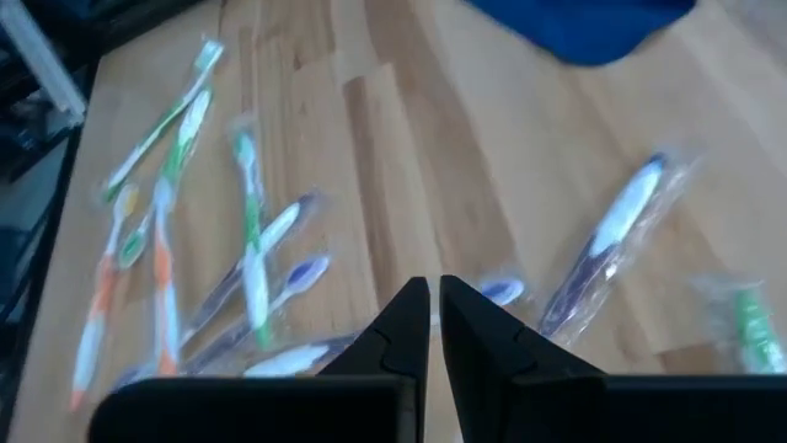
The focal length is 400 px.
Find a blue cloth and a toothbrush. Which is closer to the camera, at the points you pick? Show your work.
Blue cloth: pixel (588, 31), depth ~ 26.2 cm
Toothbrush: pixel (91, 340), depth ~ 29.8 cm
Compare the depths: 26.2 < 29.8
Answer: blue cloth
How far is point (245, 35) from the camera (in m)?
0.405
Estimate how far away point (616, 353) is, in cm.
18.8
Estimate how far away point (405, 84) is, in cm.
30.3
